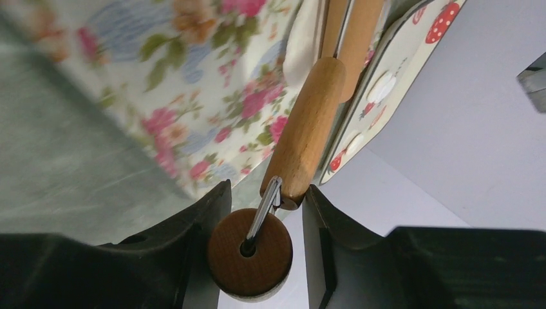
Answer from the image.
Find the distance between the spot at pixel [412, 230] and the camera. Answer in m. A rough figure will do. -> 0.03
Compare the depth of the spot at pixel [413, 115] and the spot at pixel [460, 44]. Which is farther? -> spot at pixel [413, 115]
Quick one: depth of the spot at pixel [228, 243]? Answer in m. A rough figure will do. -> 0.10
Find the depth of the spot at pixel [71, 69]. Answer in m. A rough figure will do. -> 0.09
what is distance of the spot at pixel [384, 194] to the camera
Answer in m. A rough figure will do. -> 0.71
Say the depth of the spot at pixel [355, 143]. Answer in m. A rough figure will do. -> 0.56
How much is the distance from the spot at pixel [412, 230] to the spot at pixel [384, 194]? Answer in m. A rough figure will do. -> 0.73
